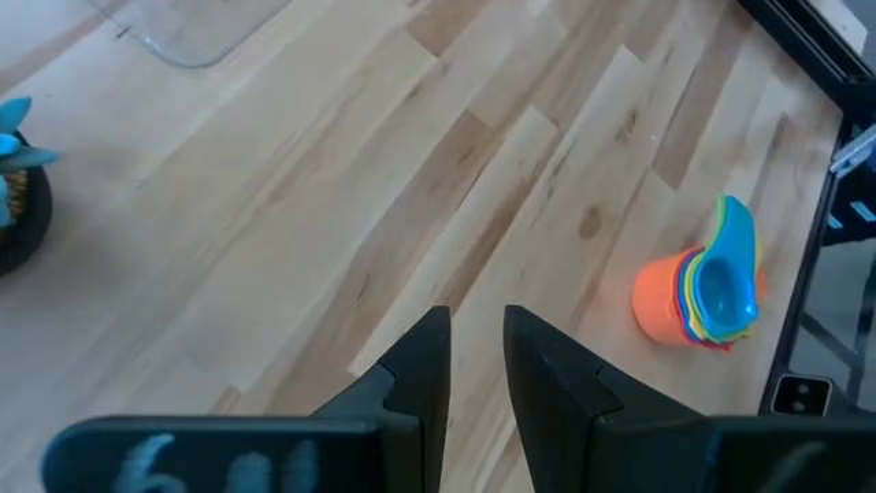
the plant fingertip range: 0.218 m
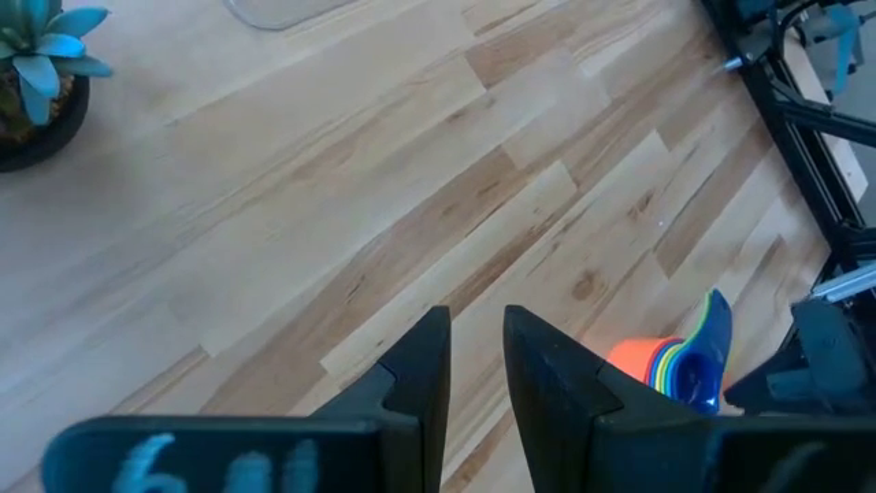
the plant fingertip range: 0.219 m
